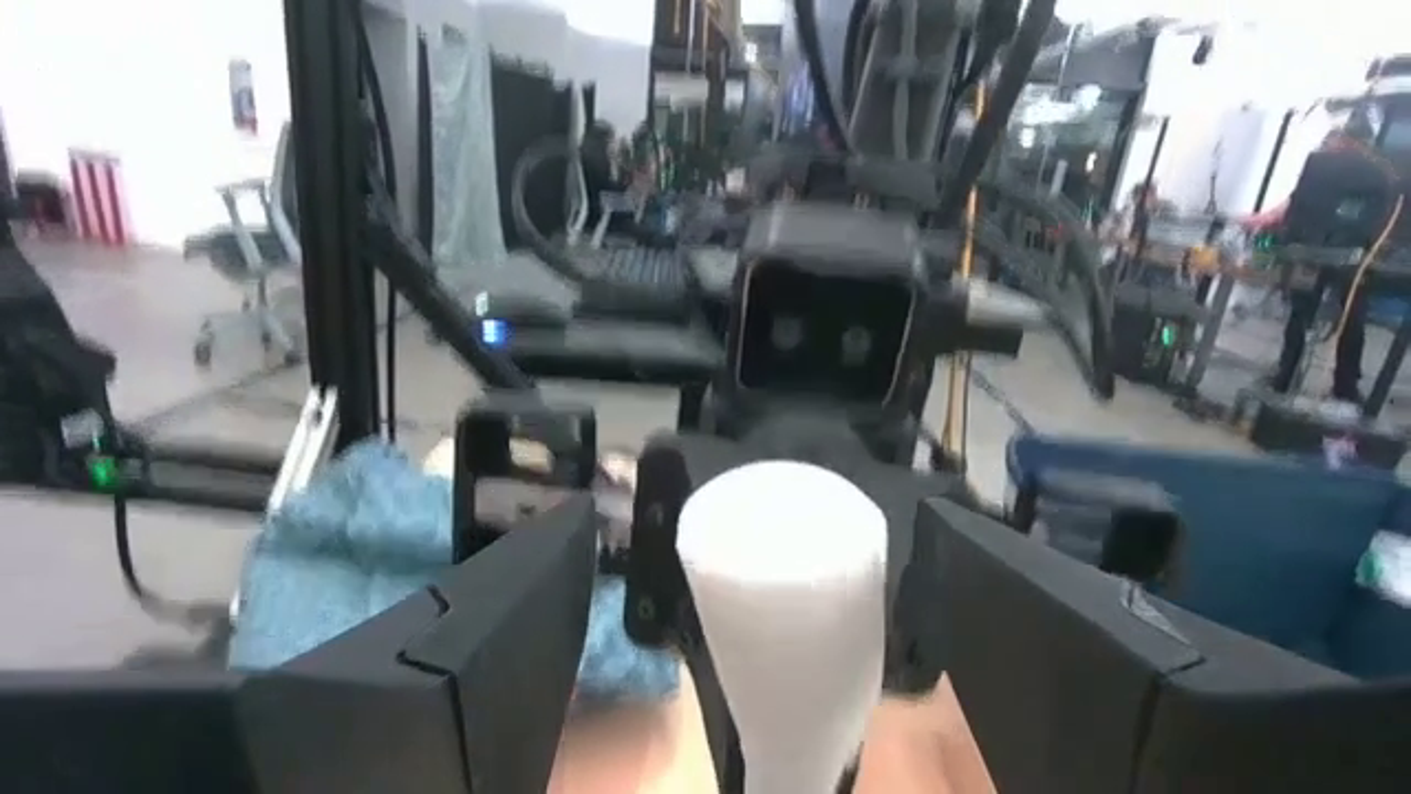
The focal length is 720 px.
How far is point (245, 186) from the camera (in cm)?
319.7
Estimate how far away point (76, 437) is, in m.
0.534
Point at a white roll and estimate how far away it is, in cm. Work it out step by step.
Position in the image: (781, 530)
Edge pixels: (704, 627), (885, 627)
Size in pixels = 885 - 704 = 181 px
Physical size ~ 2.6 cm
Depth = focal length * physical size / size in pixels = 720 * 2.6 / 181 = 10.3 cm
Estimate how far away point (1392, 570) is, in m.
0.461
